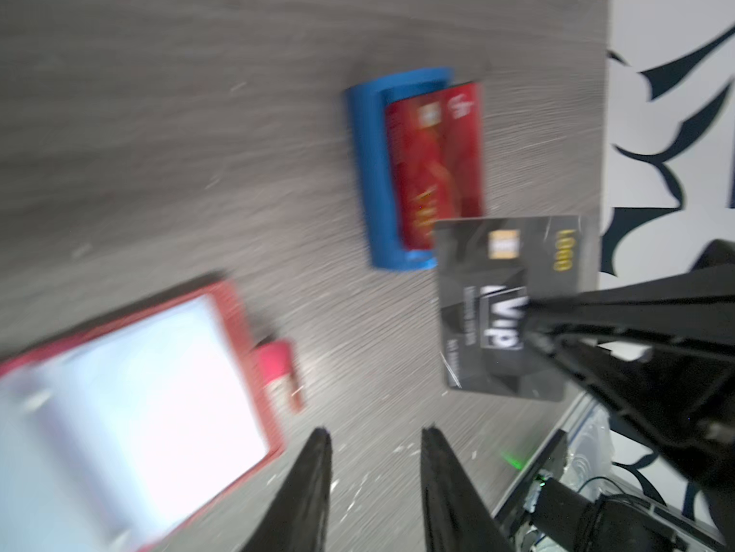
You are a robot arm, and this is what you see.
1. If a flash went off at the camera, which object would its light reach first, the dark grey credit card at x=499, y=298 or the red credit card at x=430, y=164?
The dark grey credit card
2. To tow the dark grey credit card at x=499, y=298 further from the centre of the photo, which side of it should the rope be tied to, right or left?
Right
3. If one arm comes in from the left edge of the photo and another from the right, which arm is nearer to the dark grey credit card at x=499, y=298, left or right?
Right
